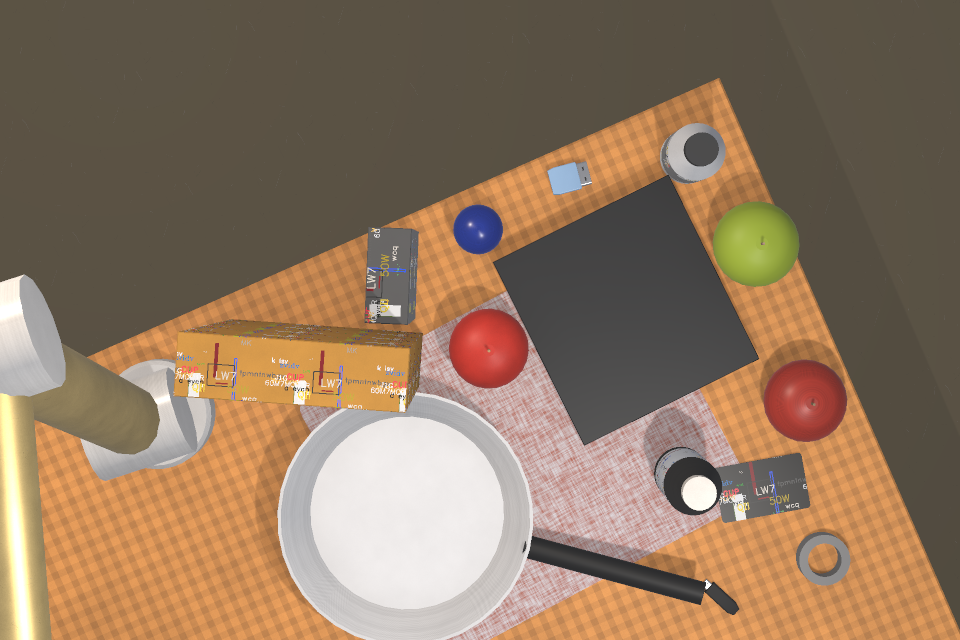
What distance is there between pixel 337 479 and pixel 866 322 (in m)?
1.174

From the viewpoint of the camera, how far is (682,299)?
1703 millimetres

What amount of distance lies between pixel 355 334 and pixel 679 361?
1.049ft

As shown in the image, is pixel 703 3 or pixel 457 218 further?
pixel 703 3

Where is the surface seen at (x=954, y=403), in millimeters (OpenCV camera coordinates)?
(700, 123, 2659)

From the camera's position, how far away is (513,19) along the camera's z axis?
264.1 centimetres

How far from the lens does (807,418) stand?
1.663 metres

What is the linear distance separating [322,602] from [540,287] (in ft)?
1.186

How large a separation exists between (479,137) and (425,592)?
1058 millimetres

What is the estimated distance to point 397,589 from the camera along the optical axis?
5.686ft

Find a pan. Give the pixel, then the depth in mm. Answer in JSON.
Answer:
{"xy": [422, 524], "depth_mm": 1731}

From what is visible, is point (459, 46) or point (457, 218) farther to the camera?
point (459, 46)

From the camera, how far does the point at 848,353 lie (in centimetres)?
265.7

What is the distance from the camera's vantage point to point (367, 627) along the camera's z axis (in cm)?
170.4

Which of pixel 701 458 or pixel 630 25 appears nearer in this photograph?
pixel 701 458

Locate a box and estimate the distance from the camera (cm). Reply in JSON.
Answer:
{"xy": [391, 275], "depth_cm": 155.8}

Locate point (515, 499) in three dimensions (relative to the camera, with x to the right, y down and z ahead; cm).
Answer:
(3.4, 17.0, 170.9)

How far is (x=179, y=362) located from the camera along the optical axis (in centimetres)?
142.3

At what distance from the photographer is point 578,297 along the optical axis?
5.586 feet
